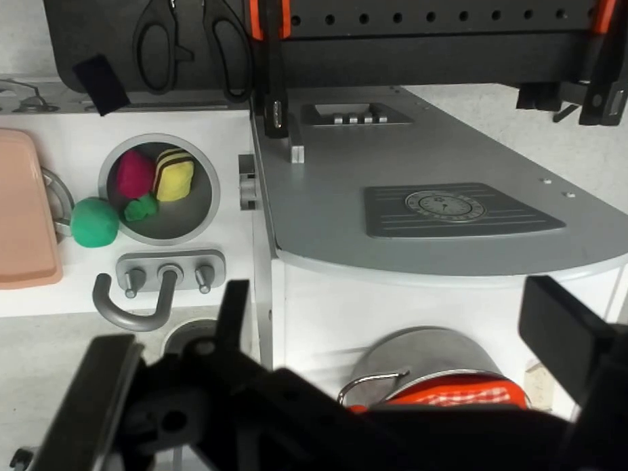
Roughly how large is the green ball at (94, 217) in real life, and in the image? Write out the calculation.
True span ~ 6.5 cm
Edge pixels: (94, 198), (94, 247)
Span in pixels = 247 - 198 = 49 px
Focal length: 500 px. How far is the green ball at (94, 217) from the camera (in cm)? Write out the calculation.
Depth = focal length * true span / span in pixels = 500 * 6.5 / 49 = 66.3 cm
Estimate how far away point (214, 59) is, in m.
0.386
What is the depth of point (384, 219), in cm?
34.5
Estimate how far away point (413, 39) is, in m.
0.390
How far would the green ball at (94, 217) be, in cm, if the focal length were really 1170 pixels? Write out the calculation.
Depth = focal length * true span / span in pixels = 1170 * 6.5 / 49 = 155.2 cm
